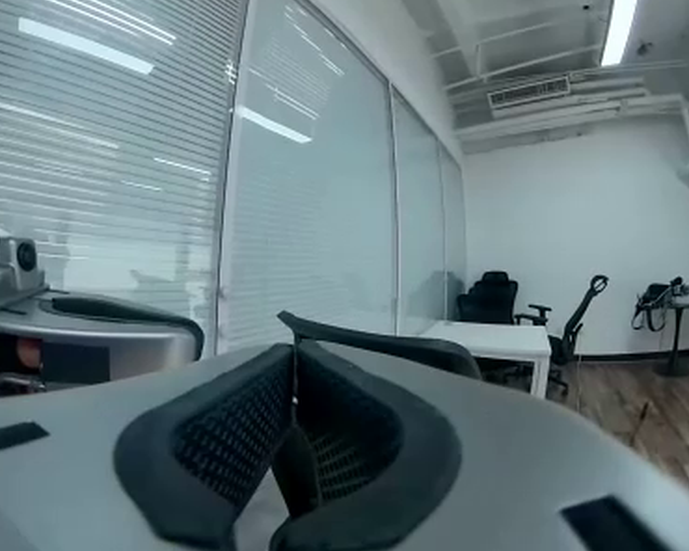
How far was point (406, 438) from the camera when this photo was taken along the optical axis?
0.062 metres

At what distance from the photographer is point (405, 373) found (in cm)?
9.1

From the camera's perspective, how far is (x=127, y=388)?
0.216 ft

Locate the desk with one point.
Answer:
[492,337]

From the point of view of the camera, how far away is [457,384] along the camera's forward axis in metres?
0.083
